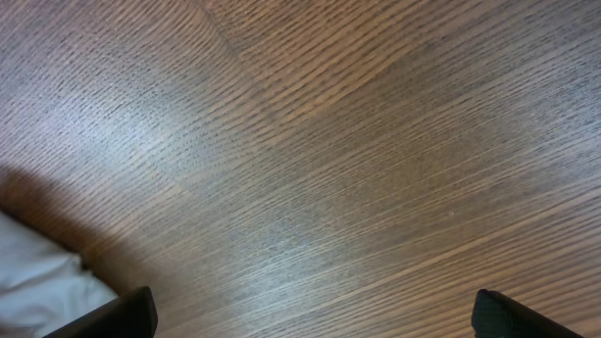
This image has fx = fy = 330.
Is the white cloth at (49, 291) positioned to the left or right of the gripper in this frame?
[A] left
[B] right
[A] left
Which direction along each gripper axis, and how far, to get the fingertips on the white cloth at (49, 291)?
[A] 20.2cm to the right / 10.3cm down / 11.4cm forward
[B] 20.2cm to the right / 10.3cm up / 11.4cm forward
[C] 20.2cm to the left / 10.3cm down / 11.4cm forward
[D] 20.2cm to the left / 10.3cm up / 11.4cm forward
[C] 20.2cm to the left / 10.3cm down / 11.4cm forward
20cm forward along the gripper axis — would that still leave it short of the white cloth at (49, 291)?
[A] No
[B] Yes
[A] No
